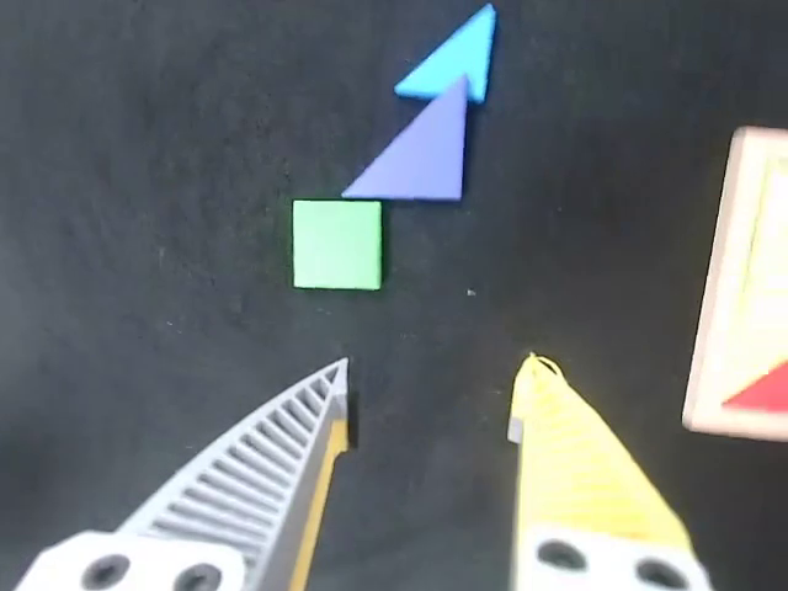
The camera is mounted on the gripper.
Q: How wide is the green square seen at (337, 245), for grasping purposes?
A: Approximately 0.036 m.
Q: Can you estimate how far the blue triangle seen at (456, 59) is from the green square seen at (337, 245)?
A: Approximately 0.085 m.
